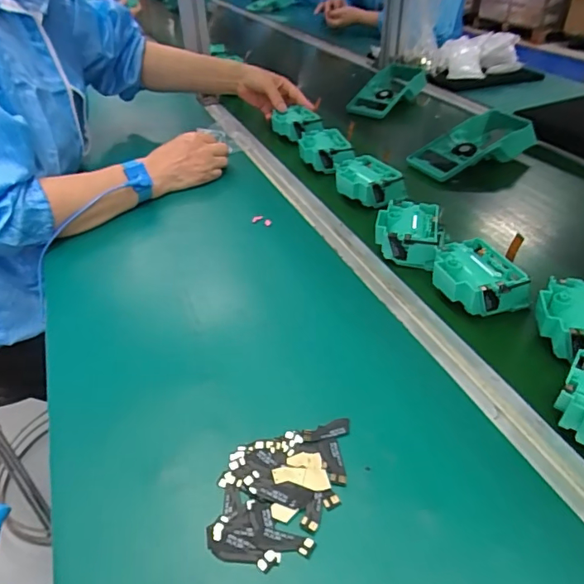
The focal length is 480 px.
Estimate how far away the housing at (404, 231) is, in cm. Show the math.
Edge pixels: (409, 200), (409, 267)
Actual size ≈ 7.3 cm
Size in the image = 267 − 200 = 67 px
Depth = focal length × actual size / size in the image = 480 × 7.3 / 67 = 52.3 cm
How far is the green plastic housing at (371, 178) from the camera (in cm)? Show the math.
Edge pixels: (337, 164), (405, 198)
Actual size ≈ 9.9 cm
Size in the image = √((405 − 337)² + (198 − 164)²) = 76 px
Depth = focal length × actual size / size in the image = 480 × 9.9 / 76 = 62.5 cm
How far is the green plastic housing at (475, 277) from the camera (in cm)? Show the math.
Edge pixels: (440, 247), (523, 309)
Actual size ≈ 10.0 cm
Size in the image = √((523 − 440)² + (309 − 247)²) = 104 px
Depth = focal length × actual size / size in the image = 480 × 10.0 / 104 = 46.2 cm
